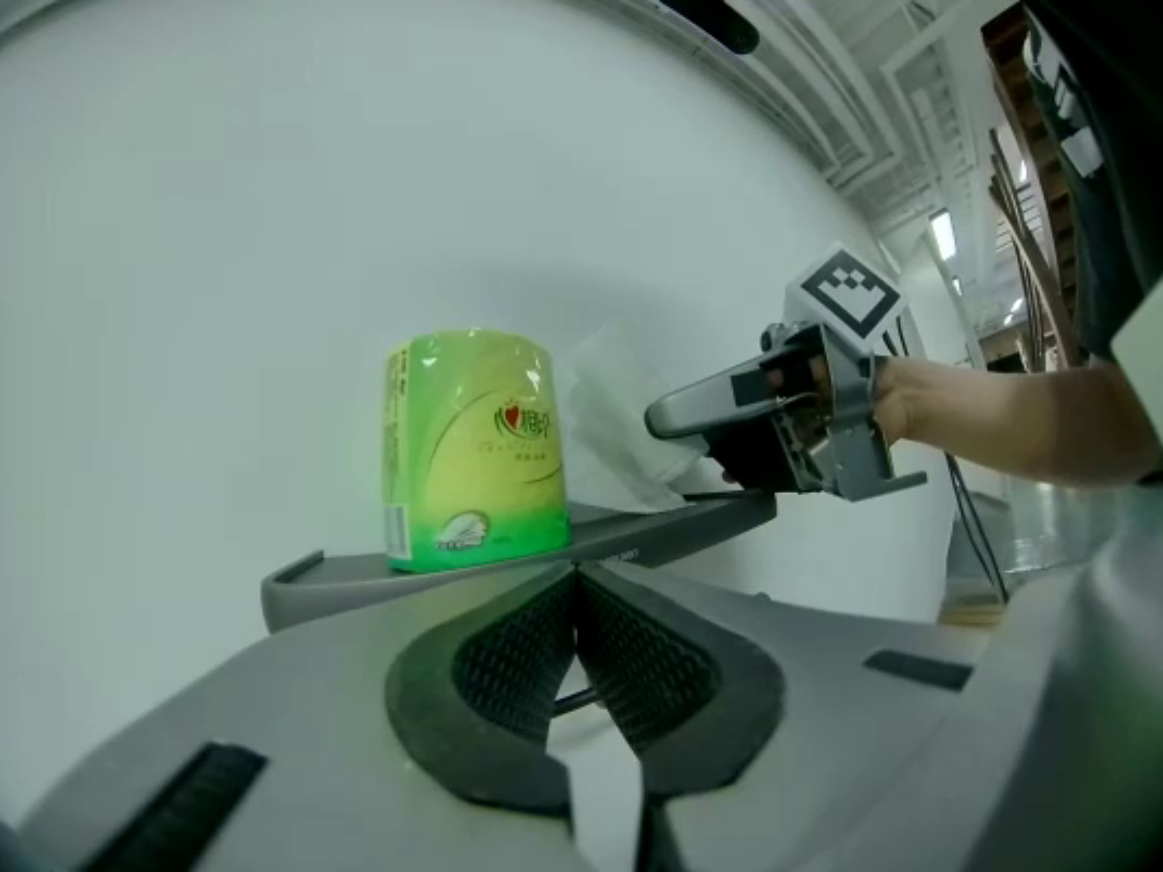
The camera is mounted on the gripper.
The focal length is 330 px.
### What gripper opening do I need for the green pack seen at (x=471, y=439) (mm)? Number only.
81

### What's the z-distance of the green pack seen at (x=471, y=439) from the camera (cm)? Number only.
12.9

